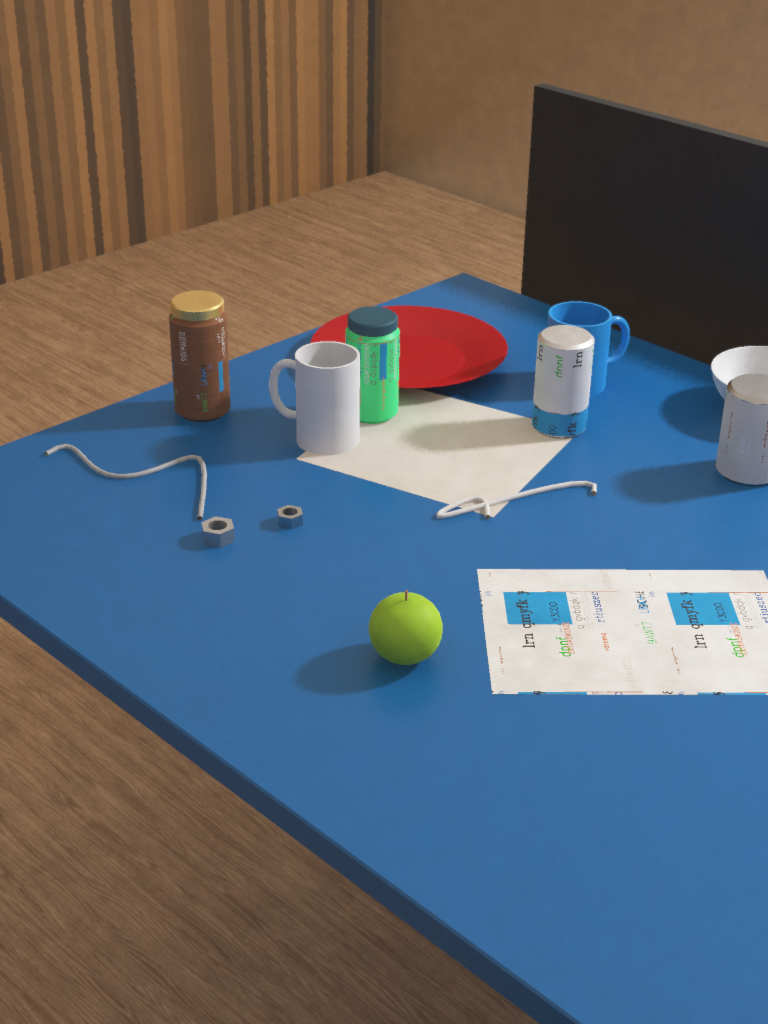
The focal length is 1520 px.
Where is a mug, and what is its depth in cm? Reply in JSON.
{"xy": [323, 396], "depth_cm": 173.7}
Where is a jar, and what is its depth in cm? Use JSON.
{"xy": [376, 361], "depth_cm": 179.7}
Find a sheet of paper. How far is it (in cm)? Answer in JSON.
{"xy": [626, 631], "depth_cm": 147.8}
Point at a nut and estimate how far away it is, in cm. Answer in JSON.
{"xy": [290, 516], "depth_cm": 163.0}
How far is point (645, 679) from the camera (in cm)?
141.2
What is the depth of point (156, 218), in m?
4.770
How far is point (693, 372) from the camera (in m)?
1.985
